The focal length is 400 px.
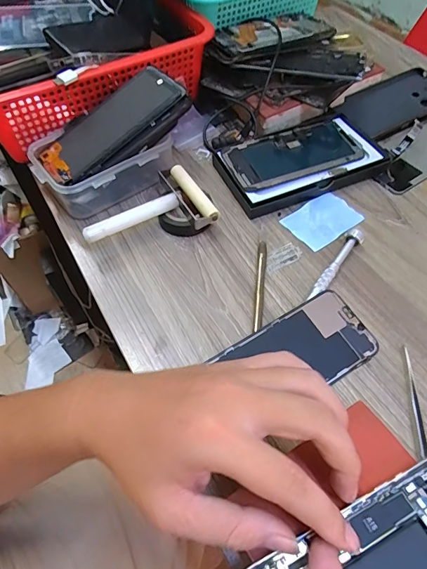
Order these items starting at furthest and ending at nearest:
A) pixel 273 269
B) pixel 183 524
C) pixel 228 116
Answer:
pixel 228 116
pixel 273 269
pixel 183 524

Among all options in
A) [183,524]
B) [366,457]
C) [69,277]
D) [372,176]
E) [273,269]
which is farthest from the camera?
[69,277]

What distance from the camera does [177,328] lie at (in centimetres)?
35.3

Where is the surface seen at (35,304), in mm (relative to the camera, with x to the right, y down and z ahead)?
(-518, 58, 1172)

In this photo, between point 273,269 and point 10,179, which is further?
point 10,179

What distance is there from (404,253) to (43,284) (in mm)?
946

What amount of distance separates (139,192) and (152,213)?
6.9 cm

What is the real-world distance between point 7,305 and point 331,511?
119.8 cm

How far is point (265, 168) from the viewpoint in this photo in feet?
1.46

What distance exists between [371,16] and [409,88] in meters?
2.02

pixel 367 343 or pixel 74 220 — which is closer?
pixel 367 343

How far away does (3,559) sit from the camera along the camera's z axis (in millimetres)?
375

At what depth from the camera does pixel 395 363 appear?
0.33 meters

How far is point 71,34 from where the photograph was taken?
0.48m

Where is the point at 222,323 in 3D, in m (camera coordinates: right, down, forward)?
(0.008, 0.035, 0.357)

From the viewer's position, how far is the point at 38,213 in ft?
3.16

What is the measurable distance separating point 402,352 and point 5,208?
94.7cm

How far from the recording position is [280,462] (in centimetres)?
20.6

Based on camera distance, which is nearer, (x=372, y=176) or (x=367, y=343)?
(x=367, y=343)

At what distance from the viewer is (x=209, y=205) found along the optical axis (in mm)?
392

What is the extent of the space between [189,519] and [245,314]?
0.601ft

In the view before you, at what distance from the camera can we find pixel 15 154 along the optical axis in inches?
18.31

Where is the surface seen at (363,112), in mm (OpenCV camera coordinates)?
(191, -219, 513)
